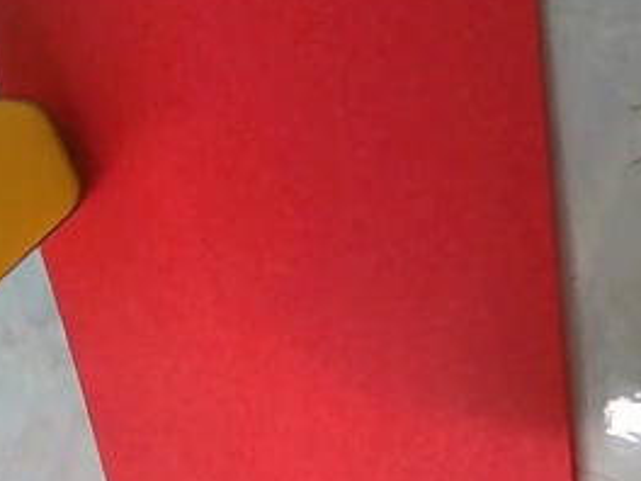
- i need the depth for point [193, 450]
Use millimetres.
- 161 millimetres.
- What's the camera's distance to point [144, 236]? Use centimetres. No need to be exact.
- 15 centimetres.
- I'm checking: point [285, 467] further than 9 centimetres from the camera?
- Yes.
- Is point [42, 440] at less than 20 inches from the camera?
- Yes.
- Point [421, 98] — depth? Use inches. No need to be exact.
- 4 inches.
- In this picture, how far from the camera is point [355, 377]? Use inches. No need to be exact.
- 5 inches.
